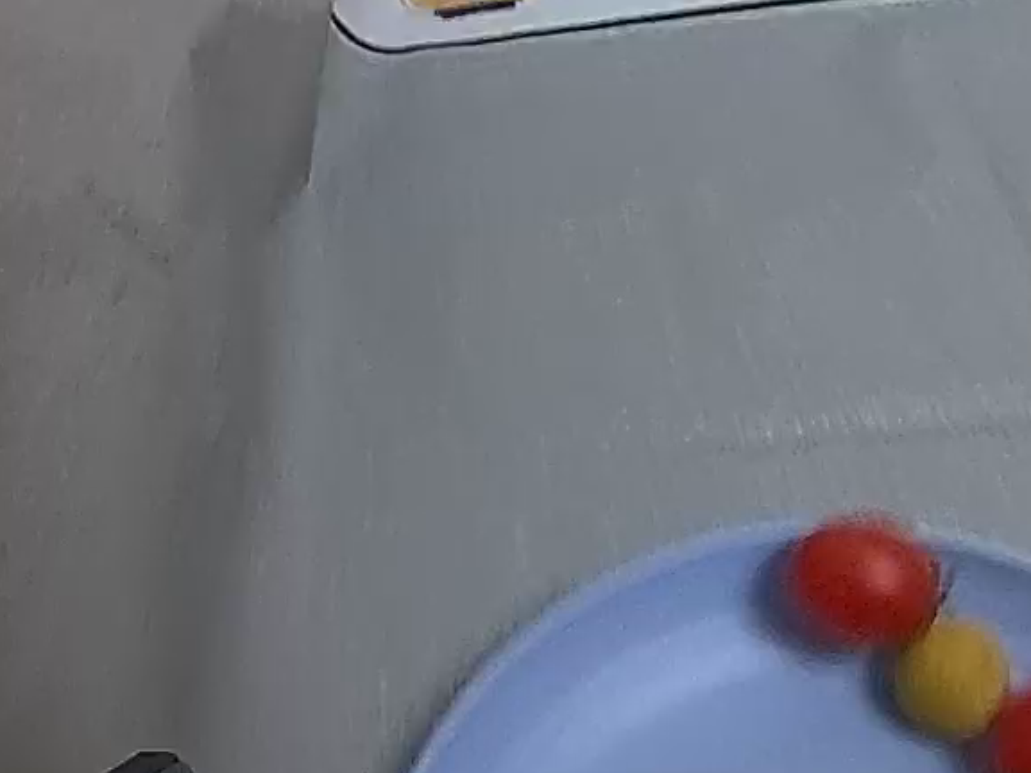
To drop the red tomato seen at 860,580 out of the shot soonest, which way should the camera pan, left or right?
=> left
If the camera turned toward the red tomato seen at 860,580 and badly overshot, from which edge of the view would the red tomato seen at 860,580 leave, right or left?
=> left
